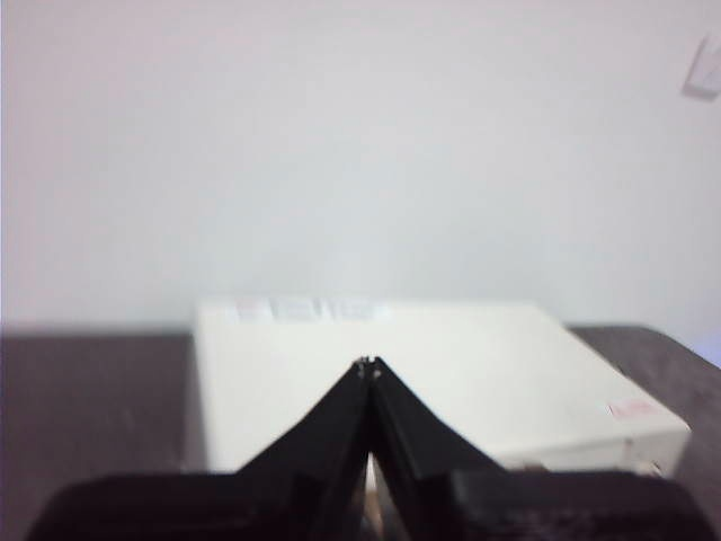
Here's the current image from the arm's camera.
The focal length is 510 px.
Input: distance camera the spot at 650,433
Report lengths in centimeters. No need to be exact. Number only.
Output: 39
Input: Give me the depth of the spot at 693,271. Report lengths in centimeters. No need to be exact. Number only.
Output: 101
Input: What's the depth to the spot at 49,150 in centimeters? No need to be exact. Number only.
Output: 61
